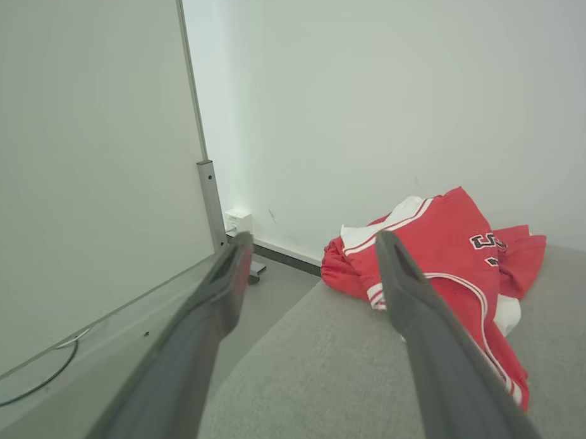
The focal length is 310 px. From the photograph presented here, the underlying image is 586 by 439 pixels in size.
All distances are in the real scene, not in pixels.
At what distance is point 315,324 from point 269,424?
11.7 cm

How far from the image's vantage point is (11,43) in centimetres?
55.3

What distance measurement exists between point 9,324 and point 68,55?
583mm

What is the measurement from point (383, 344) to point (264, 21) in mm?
820

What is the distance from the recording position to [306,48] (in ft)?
2.439

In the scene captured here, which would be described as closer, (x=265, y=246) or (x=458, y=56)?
(x=458, y=56)

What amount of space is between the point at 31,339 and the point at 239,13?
37.72 inches

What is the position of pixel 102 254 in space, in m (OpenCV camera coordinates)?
(-0.469, 0.087, 0.783)

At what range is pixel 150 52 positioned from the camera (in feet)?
2.405

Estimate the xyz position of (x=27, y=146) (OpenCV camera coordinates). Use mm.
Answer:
(-526, -144, 616)

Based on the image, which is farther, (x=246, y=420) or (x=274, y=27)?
(x=274, y=27)

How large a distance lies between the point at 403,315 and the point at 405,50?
676 mm

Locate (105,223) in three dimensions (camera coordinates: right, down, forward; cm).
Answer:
(-45.5, 1.1, 76.7)

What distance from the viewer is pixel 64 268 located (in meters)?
0.726

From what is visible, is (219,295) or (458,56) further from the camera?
(458,56)

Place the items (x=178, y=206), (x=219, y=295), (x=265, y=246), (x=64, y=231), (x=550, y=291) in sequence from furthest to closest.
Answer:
(x=265, y=246)
(x=178, y=206)
(x=64, y=231)
(x=550, y=291)
(x=219, y=295)

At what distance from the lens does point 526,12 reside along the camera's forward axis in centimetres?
47.0

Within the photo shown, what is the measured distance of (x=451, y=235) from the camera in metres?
0.371

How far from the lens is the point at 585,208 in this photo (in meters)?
0.511

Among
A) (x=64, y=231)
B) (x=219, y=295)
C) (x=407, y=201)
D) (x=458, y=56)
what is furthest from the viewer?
(x=64, y=231)

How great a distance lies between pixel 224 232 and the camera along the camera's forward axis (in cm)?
102.4

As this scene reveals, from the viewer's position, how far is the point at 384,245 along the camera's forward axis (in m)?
0.100

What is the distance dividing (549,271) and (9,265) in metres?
0.951
